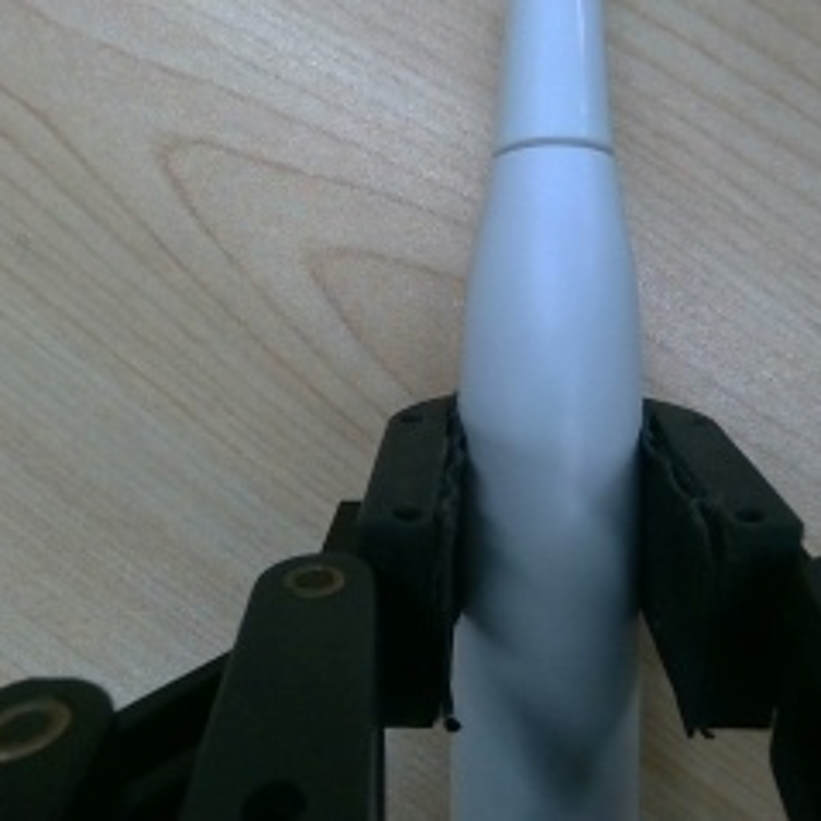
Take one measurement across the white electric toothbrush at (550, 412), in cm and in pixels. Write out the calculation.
Physical span ≈ 2.1 cm
Opposite edges: (457, 411), (639, 413)
Apparent span = √((639 - 457)² + (413 - 411)²) = 182 px
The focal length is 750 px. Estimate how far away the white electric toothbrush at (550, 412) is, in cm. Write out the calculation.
Depth = focal length × physical span / apparent span = 750 × 2.1 / 182 = 8.7 cm
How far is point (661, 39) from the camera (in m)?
0.11
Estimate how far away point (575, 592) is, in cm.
8.2
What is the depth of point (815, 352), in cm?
10.9
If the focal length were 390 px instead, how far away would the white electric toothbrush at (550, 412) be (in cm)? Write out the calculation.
Depth = focal length × physical span / apparent span = 390 × 2.1 / 182 = 4.5 cm
